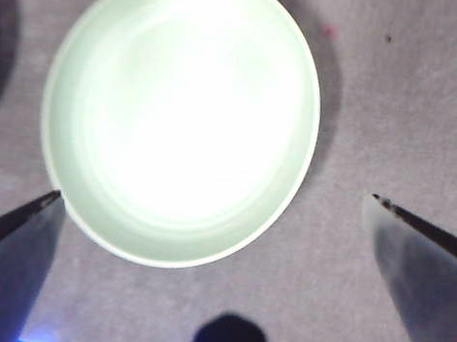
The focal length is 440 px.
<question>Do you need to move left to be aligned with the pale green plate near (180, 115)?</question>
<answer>Yes</answer>
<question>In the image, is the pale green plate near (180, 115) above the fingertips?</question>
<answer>Yes</answer>
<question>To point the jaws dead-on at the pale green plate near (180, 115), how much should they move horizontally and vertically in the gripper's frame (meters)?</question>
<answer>0.03 m to the left / 0.04 m down</answer>
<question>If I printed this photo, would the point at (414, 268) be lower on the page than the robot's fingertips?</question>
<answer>Yes</answer>
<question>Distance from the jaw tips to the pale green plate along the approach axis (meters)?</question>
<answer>Approx. 0.18 m</answer>
